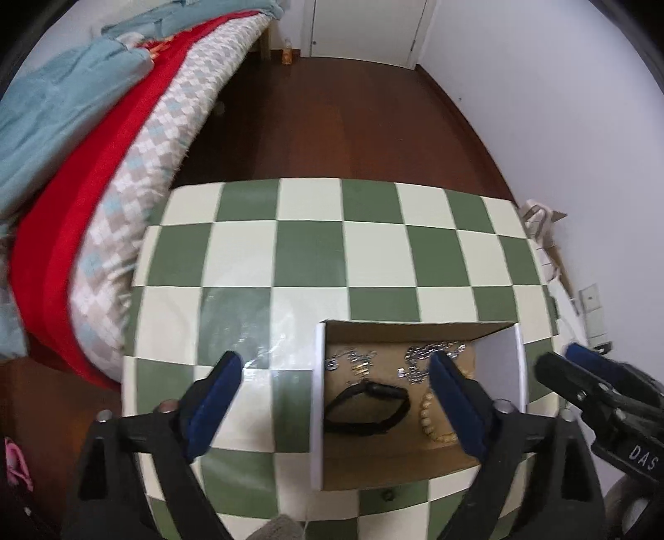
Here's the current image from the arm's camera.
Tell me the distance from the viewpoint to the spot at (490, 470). 4.1 centimetres
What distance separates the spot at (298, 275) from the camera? 25.8 centimetres
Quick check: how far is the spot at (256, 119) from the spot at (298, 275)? 113.4 centimetres
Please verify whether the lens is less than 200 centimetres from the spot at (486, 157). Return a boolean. true
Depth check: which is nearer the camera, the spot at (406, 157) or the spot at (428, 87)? the spot at (406, 157)
